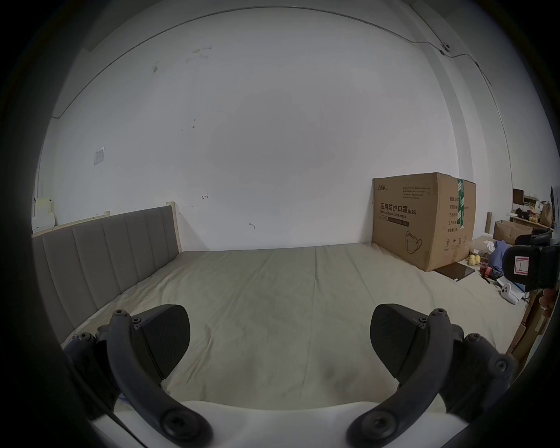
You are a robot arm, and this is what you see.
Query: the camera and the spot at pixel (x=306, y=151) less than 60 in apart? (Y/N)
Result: Y
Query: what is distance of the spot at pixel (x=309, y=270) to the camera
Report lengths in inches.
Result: The camera is 30.6 in from the spot at pixel (x=309, y=270).
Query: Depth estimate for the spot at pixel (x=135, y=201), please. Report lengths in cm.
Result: Somewhere near 105.2 cm.
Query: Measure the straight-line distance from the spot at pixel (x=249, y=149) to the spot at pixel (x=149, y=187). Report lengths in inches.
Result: Somewhere around 34.4 in.
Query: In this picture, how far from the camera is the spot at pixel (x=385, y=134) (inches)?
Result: It's about 39.9 in away.
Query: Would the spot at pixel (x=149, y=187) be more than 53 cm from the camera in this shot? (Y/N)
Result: Y
